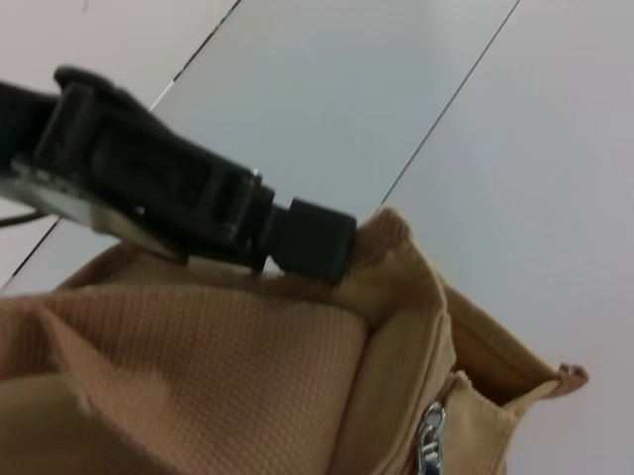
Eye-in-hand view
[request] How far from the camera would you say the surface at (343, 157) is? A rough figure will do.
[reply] 65 centimetres
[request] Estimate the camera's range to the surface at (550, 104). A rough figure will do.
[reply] 61 centimetres
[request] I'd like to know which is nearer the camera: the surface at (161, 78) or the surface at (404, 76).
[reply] The surface at (404, 76)
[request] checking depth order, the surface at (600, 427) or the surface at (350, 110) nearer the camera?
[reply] The surface at (600, 427)
